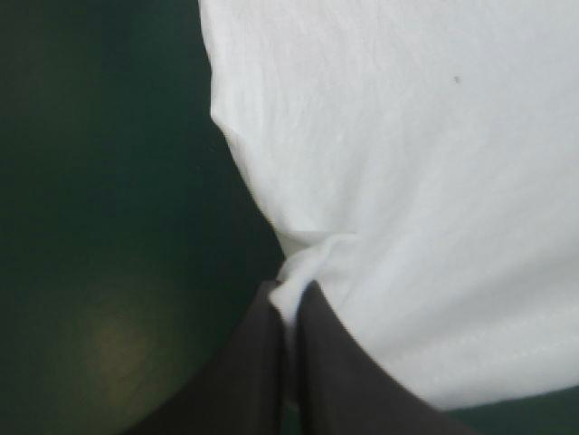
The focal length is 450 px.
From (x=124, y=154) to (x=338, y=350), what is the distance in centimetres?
22.3

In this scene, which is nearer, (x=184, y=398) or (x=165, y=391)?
(x=184, y=398)

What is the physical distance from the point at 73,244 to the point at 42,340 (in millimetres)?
56

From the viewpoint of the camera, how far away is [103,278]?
0.260m

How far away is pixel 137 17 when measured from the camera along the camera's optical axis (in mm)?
283

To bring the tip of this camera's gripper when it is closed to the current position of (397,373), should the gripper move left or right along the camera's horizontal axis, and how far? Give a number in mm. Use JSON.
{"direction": "right", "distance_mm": 52}

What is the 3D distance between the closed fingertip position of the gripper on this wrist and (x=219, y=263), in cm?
14.4

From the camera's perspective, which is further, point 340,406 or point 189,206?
point 189,206

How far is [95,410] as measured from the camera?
9.79 inches

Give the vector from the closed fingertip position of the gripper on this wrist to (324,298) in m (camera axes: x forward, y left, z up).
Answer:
(-0.016, -0.007, 0.008)

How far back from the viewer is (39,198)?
0.269 meters

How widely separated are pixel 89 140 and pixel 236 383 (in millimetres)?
238

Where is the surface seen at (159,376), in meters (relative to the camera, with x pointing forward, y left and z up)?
(0.249, 0.070, -0.100)

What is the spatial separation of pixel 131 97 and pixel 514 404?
270 millimetres

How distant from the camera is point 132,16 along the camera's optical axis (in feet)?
0.930

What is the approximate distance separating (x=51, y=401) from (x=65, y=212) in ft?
0.347

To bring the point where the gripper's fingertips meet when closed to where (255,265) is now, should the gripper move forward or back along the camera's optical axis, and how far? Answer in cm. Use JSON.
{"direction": "forward", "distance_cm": 13.7}

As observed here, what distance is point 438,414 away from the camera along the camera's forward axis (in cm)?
6.2

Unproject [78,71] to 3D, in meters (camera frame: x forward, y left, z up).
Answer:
(0.279, 0.128, 0.077)

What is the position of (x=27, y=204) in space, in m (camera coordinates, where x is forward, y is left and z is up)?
(0.269, 0.154, -0.005)

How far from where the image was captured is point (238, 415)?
6.2cm

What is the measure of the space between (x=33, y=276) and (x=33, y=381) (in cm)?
5.8

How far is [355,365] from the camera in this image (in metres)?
0.077

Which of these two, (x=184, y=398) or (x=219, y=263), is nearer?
(x=184, y=398)

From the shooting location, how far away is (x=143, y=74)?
10.91 inches
